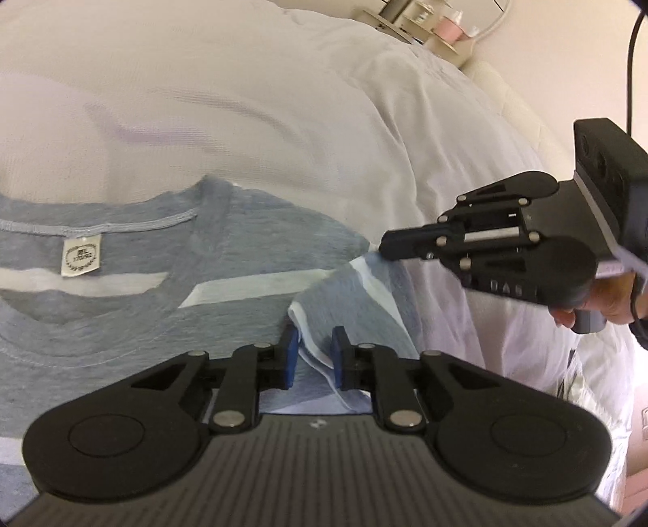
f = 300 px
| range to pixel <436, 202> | 0.331 m |
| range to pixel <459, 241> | 0.197 m |
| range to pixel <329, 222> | 0.214 m |
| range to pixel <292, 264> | 0.185 m |
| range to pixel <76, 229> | 0.128 m |
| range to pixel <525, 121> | 0.897 m |
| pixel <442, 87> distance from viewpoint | 0.463 m |
